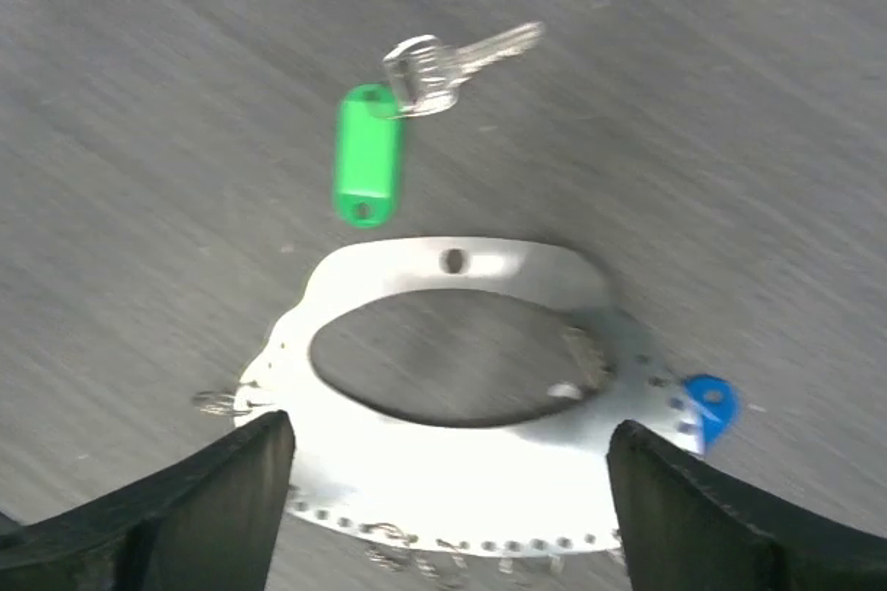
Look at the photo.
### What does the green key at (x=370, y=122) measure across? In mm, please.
22 millimeters, roughly.

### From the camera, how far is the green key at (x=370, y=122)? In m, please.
0.219 meters or so.

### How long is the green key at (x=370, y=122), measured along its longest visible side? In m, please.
It's about 0.049 meters long.

